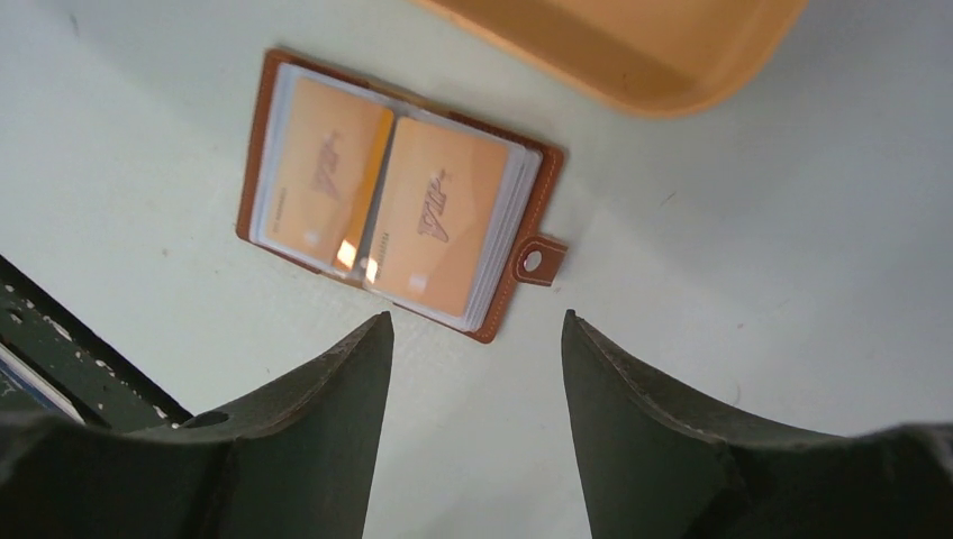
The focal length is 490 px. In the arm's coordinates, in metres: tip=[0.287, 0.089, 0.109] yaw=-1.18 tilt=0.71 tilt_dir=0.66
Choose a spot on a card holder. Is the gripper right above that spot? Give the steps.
Card holder: pixel (537, 252)
Spot straight below the gripper: (515, 269)
Offset right in the image ~ 0.010 m
Offset up in the image ~ 0.008 m
Image right, in the arm's axes = (cos(yaw), sin(yaw)) = (cos(-1.18), sin(-1.18)) = (0.381, -0.925)
Image up, in the arm's axes = (-sin(yaw), cos(yaw)) = (0.925, 0.381)
Move = offset right * image right + offset up * image up = 0.010 * (0.381, -0.925) + 0.008 * (0.925, 0.381) = (0.011, -0.006) m
Goal = tip + move = (0.287, 0.089) + (0.011, -0.006) = (0.298, 0.083) m
Distance to move = sqrt(0.011**2 + (-0.006)**2) = 0.013 m
Lined up (within 0.02 m)? 0.013 < 0.02, so yes
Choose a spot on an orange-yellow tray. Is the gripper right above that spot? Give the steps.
Orange-yellow tray: pixel (660, 55)
Spot straight below the gripper: (515, 269)
Offset right in the image ~ 0.059 m
Offset up in the image ~ 0.094 m
Image right, in the arm's axes = (cos(yaw), sin(yaw)) = (cos(-1.18), sin(-1.18)) = (0.381, -0.925)
Image up, in the arm's axes = (-sin(yaw), cos(yaw)) = (0.925, 0.381)
Move = offset right * image right + offset up * image up = 0.059 * (0.381, -0.925) + 0.094 * (0.925, 0.381) = (0.109, -0.019) m
Goal = tip + move = (0.287, 0.089) + (0.109, -0.019) = (0.396, 0.070) m
Distance to move = sqrt(0.109**2 + (-0.019)**2) = 0.111 m
Lined up (within 0.02 m)? 0.111 >= 0.02, so no
